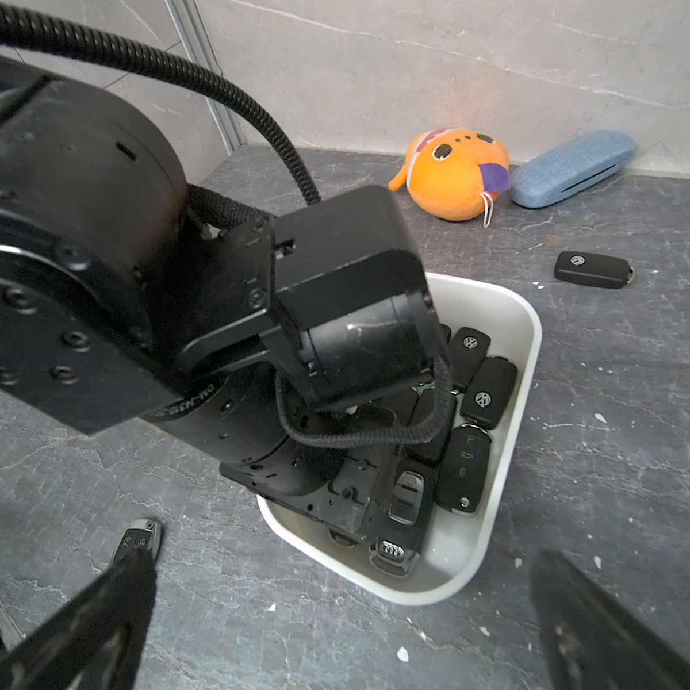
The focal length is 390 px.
Bucketing x into two bins where bin 0 is the left half, which does the orange plush fall in, column 1 or column 0?

column 1

Viewing the camera frame through a mirror by mistake, on which side of the gripper would the orange plush seem to be, right or left?

left

To bring the camera into contact with one of the black VW car key near column 462, row 472 or the orange plush, which needs more travel?

the orange plush

